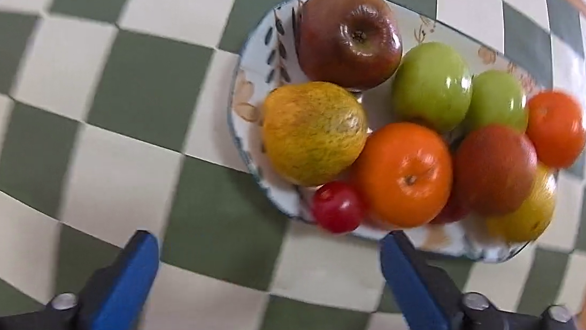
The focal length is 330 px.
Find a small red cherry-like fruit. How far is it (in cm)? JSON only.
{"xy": [338, 206], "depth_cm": 17.0}
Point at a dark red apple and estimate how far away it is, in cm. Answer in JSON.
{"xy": [351, 37], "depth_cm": 16.4}
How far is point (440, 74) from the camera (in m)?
0.173
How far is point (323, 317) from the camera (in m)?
0.211
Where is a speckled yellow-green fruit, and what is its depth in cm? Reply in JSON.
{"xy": [314, 131], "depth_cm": 15.8}
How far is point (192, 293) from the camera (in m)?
0.207
